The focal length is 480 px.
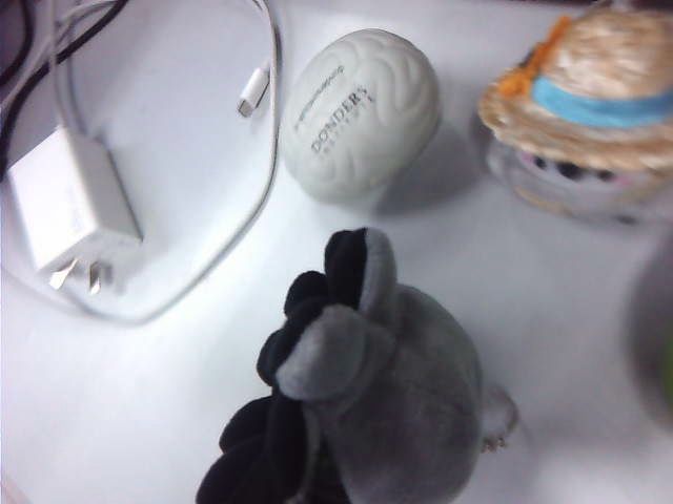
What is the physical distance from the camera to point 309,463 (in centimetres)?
8.6

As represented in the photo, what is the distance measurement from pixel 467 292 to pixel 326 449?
0.117 meters

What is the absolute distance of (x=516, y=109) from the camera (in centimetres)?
15.1

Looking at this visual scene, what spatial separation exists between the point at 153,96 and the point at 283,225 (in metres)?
0.120

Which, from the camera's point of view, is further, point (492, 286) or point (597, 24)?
point (492, 286)

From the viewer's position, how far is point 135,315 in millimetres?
251

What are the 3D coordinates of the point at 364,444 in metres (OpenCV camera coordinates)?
(0.004, 0.040, 0.098)

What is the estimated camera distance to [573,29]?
0.139 meters

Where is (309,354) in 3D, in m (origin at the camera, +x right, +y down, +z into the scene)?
(-0.006, 0.019, 0.088)

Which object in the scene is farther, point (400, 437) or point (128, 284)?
point (128, 284)

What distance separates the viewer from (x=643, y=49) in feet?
0.417

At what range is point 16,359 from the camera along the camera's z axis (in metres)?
0.274

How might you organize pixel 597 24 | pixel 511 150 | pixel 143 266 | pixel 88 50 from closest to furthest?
pixel 597 24 < pixel 511 150 < pixel 143 266 < pixel 88 50

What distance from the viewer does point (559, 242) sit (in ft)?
0.612

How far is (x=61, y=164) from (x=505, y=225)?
219 mm

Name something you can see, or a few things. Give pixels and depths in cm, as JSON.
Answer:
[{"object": "octopus", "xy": [405, 389], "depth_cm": 10.1}]

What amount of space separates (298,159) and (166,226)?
0.101 m

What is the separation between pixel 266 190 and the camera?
0.237 meters
